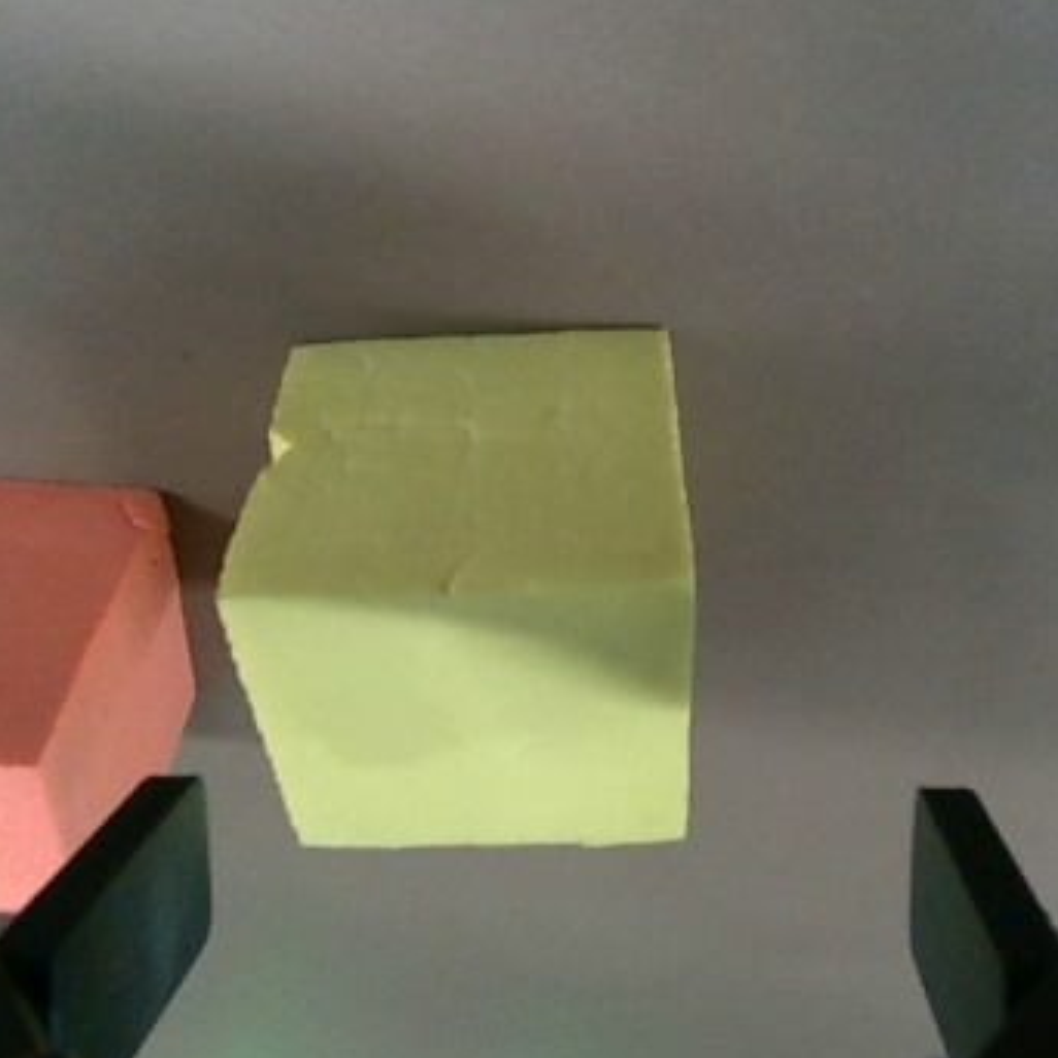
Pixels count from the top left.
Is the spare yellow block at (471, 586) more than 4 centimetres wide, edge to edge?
yes
